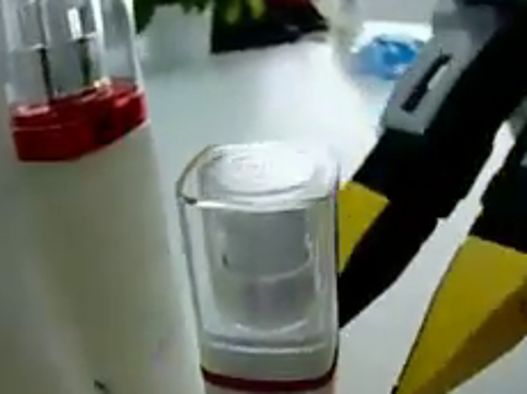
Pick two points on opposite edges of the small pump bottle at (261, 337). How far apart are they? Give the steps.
True size: about 2.7 cm
Opposite edges: (198, 337), (337, 337)
Apparent size = 337 - 198 = 139 px
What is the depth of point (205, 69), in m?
0.84
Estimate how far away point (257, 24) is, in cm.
104.4
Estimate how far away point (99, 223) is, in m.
0.12
